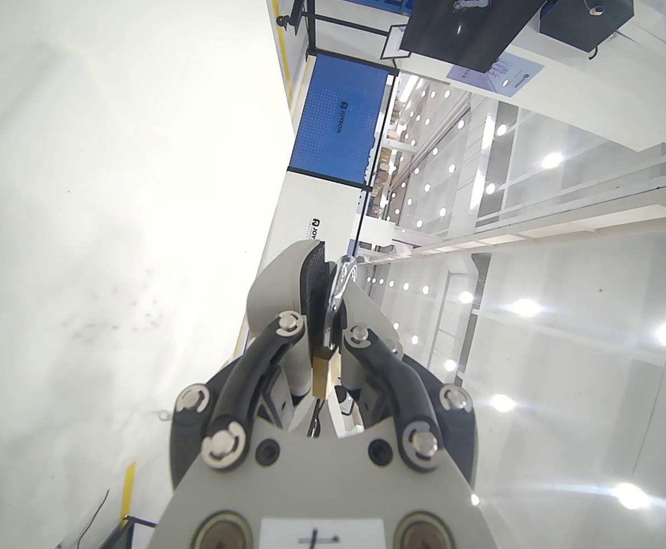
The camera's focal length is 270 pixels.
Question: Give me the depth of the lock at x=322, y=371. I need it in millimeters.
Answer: 120 millimeters from the camera.

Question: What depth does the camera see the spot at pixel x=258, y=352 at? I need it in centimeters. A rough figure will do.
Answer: The spot at pixel x=258, y=352 sits about 8 centimeters away.

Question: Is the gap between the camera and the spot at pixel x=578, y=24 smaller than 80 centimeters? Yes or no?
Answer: no

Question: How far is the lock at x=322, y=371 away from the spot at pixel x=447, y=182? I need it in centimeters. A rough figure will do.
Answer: Looks like 605 centimeters.

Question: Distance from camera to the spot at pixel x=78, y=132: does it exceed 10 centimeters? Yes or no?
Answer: yes

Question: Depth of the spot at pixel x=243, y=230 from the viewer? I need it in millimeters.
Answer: Somewhere near 480 millimeters.

